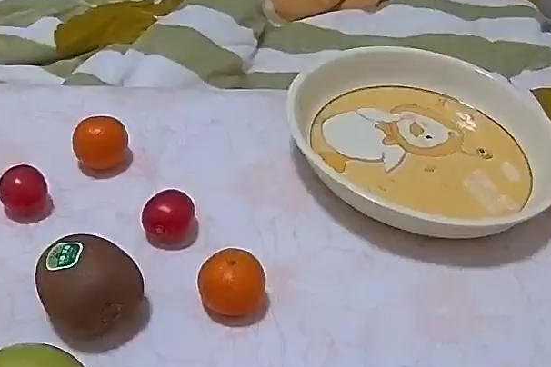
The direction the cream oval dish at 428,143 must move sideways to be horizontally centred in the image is left.
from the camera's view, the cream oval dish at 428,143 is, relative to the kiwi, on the right.
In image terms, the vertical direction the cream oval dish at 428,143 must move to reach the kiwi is down.
